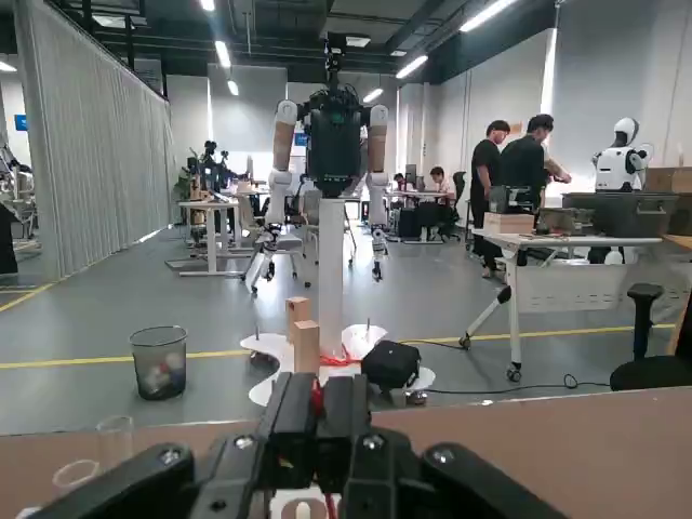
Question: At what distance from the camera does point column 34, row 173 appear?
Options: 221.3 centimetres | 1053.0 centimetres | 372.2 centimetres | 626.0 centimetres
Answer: 372.2 centimetres

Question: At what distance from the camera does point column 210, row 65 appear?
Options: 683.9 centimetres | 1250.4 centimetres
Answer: 683.9 centimetres

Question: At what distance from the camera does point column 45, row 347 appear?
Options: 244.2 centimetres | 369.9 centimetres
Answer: 244.2 centimetres

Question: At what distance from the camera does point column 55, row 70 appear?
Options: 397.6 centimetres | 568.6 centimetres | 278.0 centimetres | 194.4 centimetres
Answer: 397.6 centimetres

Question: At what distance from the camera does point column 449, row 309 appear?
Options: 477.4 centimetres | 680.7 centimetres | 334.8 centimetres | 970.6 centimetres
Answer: 334.8 centimetres

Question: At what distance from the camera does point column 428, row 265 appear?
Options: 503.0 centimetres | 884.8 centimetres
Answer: 503.0 centimetres

